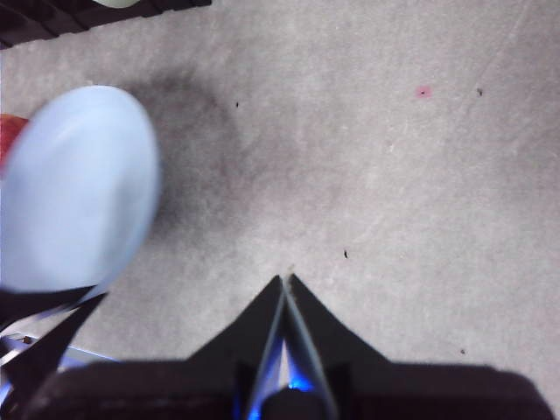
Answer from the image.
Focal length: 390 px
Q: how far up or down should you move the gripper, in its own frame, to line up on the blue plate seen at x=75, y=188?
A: down: 3.7 centimeters
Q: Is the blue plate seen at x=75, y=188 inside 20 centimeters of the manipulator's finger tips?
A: nope
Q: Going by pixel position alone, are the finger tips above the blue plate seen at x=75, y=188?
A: nope
